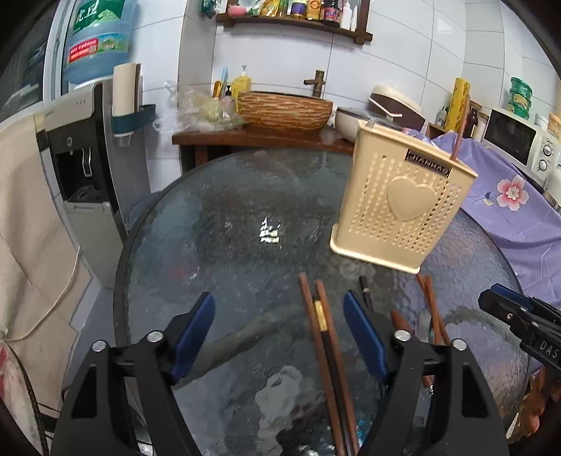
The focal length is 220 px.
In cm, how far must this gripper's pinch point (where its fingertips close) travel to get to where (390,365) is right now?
8.3

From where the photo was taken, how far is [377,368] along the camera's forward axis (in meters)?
0.062

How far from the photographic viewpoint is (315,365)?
0.156m

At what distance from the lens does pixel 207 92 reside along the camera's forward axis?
2.815ft

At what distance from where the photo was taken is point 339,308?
20.4 cm

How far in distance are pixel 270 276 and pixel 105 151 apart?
671mm

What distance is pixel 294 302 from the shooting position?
0.207m

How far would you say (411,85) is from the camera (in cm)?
83.5

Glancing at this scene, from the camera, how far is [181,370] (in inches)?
2.41

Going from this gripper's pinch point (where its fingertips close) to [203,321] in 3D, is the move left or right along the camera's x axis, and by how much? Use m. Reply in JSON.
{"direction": "left", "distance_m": 0.036}

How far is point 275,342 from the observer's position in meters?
0.171

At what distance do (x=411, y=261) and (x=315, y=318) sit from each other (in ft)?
0.511

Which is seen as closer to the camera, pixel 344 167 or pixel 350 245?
pixel 350 245

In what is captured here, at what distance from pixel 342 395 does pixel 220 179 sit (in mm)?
392

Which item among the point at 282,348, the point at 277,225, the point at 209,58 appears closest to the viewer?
the point at 282,348

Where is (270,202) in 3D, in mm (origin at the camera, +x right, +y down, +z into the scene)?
(-15, -54, 346)

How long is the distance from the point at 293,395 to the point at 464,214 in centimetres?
63.4

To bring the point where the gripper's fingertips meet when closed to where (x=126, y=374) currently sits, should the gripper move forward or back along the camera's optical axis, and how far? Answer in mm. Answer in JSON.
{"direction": "back", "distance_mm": 76}

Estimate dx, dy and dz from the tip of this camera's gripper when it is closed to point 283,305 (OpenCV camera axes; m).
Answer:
(0.003, 0.033, 0.072)

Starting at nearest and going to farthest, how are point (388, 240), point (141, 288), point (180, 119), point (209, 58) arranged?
point (141, 288)
point (388, 240)
point (180, 119)
point (209, 58)

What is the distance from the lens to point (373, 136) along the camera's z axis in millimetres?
169

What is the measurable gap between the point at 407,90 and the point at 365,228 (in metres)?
1.210

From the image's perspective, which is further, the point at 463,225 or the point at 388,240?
the point at 463,225

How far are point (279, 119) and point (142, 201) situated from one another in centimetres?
62.4

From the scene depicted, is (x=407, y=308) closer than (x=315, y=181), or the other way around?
(x=407, y=308)

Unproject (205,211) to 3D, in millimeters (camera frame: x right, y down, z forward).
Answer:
(-111, -36, 307)

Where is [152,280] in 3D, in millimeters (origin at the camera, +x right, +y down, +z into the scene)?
(-138, 48, 201)
